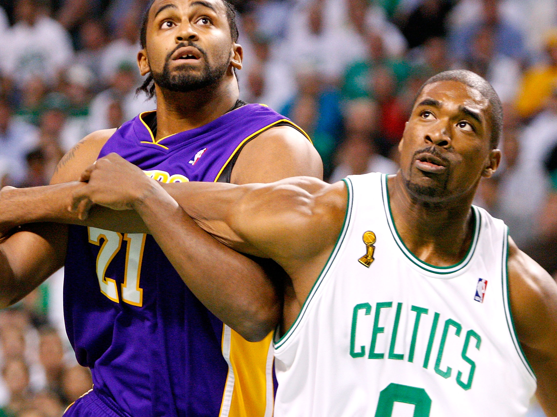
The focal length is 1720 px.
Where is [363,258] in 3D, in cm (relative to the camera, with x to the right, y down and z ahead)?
(24, 14, 478)

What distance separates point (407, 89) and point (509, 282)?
32.4 feet

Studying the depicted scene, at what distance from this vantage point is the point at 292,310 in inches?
192

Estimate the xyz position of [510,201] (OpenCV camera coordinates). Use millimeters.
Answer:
(1712, -51, 12713)

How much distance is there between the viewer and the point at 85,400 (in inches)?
221

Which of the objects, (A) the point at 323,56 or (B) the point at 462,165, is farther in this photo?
(A) the point at 323,56

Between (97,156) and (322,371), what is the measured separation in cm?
148

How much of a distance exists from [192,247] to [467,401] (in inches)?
33.8

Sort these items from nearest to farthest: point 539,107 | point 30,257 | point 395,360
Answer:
1. point 395,360
2. point 30,257
3. point 539,107

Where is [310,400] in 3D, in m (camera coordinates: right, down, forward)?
(0.09, 0.54, 4.79)

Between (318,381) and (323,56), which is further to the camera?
(323,56)

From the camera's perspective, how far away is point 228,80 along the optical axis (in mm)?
5678

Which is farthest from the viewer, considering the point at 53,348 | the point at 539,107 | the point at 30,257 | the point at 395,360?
the point at 539,107

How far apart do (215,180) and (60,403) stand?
595 cm

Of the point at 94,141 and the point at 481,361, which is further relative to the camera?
the point at 94,141

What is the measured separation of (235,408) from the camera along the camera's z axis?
5160 mm

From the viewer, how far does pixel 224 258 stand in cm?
478

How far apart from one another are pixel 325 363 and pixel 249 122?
1041 mm

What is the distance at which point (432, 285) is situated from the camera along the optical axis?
4.78 meters

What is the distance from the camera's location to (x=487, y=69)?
1485 cm

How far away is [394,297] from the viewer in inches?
187

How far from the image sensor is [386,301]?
4.73 meters

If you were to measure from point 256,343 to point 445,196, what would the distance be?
77cm
